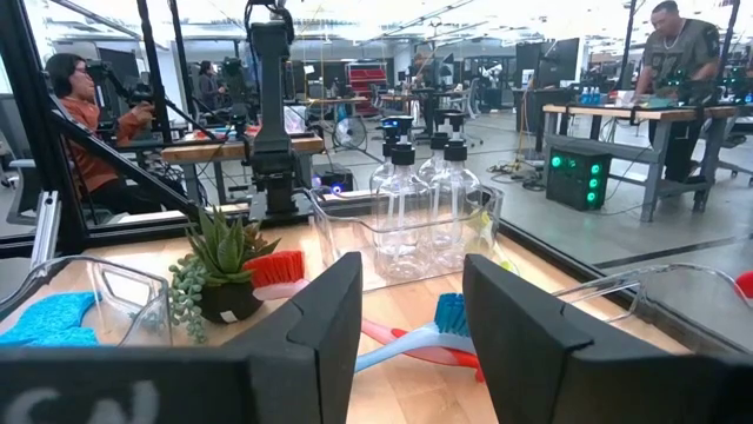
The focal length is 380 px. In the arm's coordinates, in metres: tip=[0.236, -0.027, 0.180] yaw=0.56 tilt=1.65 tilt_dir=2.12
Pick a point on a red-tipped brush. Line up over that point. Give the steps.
Red-tipped brush: at (278, 282)
Going straight down, the gripper lands: below the picture
Gap right in the picture ~ -0.114 m
Gap up in the picture ~ 0.259 m
Picture right, in the arm's axes = (cos(yaw), sin(yaw)) = (cos(0.56), sin(0.56)) = (0.847, 0.531)
Picture up, in the arm's axes = (-sin(yaw), cos(yaw)) = (-0.531, 0.847)
Move = gap right * picture right + gap up * picture up = -0.114 * (0.847, 0.531) + 0.259 * (-0.531, 0.847) = (-0.234, 0.159) m
Target = tip + move = (0.236, -0.027) + (-0.234, 0.159) = (0.002, 0.132) m
Distance to move = sqrt((-0.234)**2 + 0.159**2) = 0.283 m
Lined up to begin with (within 0.02 m)? 0.283 >= 0.02, so no
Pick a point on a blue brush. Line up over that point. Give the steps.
Blue brush: at (442, 333)
Going straight down, the gripper lands: below the picture
Gap right in the picture ~ 0.045 m
Gap up in the picture ~ 0.194 m
Picture right, in the arm's axes = (cos(yaw), sin(yaw)) = (cos(0.56), sin(0.56)) = (0.847, 0.531)
Picture up, in the arm's axes = (-sin(yaw), cos(yaw)) = (-0.531, 0.847)
Move = gap right * picture right + gap up * picture up = 0.045 * (0.847, 0.531) + 0.194 * (-0.531, 0.847) = (-0.065, 0.188) m
Target = tip + move = (0.236, -0.027) + (-0.065, 0.188) = (0.171, 0.161) m
Distance to move = sqrt((-0.065)**2 + 0.188**2) = 0.199 m
Lined up to begin with (within 0.02 m)? 0.199 >= 0.02, so no
